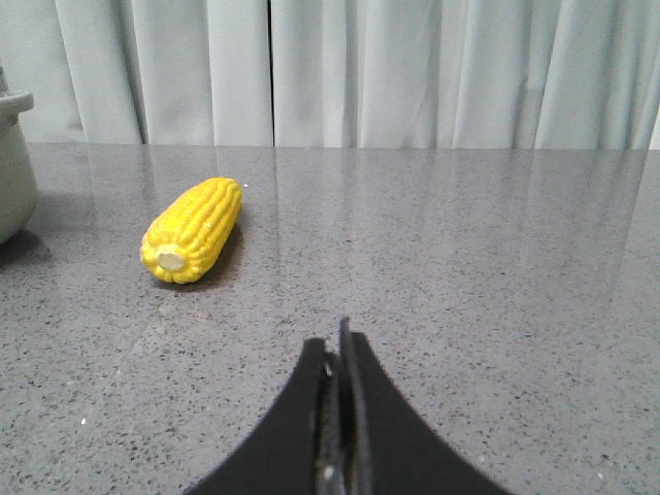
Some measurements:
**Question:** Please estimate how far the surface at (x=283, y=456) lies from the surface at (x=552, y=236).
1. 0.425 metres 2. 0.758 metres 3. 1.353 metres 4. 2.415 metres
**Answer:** 1

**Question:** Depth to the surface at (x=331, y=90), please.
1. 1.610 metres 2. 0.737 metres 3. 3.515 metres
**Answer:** 2

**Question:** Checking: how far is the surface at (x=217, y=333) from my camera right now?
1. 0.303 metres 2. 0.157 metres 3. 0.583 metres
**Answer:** 1

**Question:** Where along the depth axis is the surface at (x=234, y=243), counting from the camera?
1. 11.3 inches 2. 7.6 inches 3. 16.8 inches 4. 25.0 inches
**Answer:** 3

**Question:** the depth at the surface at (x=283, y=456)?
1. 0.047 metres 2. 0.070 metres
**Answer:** 2

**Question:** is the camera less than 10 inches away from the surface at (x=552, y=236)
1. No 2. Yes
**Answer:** 1

